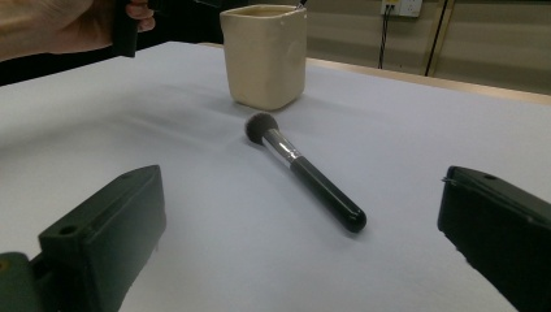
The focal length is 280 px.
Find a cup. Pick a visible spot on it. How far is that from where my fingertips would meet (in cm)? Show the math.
Where the fingertips would meet: at (297, 171), depth ≈ 11.2 cm
Cup: at (263, 27), depth ≈ 29.1 cm
Forward = object depth - fingertip depth = 29.1 - 11.2 = 17.9 cm
Right of the fingertips ≈ -2.1 cm
Down from the fingertips ≈ -13.8 cm
Straight-line distance = sqrt(forward^2 + right^2 + down^2) = sqrt(17.9^2 + (-2.1)^2 + (-13.8)^2) = 22.7 cm
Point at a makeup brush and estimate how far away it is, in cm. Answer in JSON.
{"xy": [263, 133], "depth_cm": 28.2}
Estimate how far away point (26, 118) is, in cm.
36.7
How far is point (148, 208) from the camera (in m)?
0.077
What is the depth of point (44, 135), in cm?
32.7
